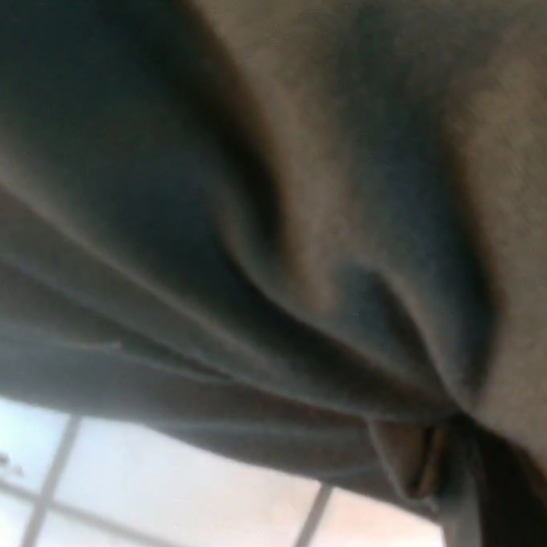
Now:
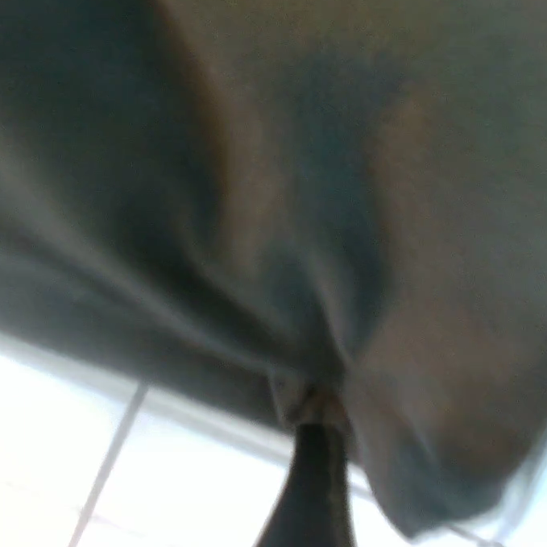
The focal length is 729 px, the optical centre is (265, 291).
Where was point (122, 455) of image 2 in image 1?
out of view
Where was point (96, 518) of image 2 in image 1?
out of view
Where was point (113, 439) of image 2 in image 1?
out of view
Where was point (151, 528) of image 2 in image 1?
out of view
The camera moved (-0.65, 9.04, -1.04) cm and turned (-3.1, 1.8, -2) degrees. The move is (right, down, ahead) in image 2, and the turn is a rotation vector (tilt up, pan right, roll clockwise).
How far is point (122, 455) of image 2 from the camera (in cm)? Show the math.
Match in image 1: out of view, so can't triangulate
Depth ≈ 18.6 cm
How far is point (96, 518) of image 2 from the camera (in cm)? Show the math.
Match in image 1: out of view, so can't triangulate
Depth ≈ 19.4 cm
